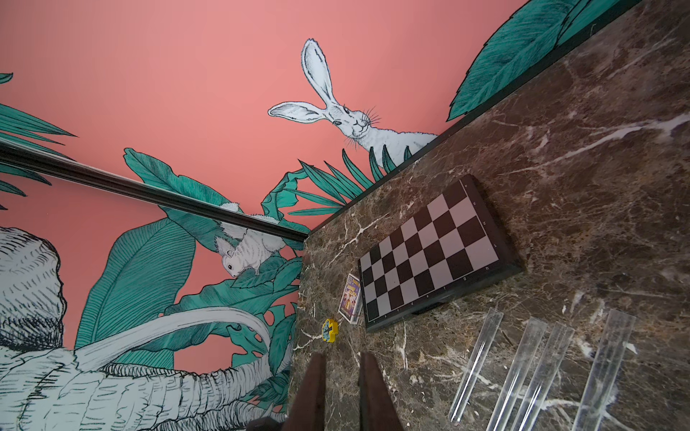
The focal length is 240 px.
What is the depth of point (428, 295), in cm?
36.4
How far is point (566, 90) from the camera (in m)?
0.30
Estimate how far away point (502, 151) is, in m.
0.35
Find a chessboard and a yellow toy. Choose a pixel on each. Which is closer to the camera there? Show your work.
Chessboard: pixel (449, 253), depth ~ 35.2 cm
Yellow toy: pixel (329, 331), depth ~ 58.9 cm
Depths: 35.2 < 58.9
Answer: chessboard
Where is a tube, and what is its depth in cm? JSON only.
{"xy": [494, 316], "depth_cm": 30.3}
